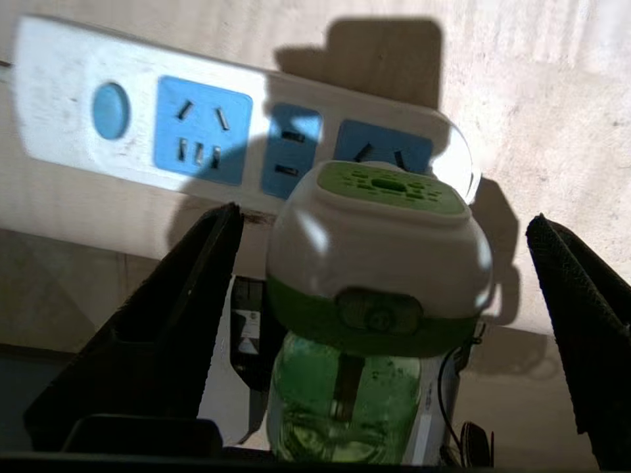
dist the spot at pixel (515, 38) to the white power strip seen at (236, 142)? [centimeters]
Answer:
11.0 centimetres
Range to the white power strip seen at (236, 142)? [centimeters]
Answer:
15.9 centimetres
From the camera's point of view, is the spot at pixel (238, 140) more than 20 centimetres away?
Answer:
no
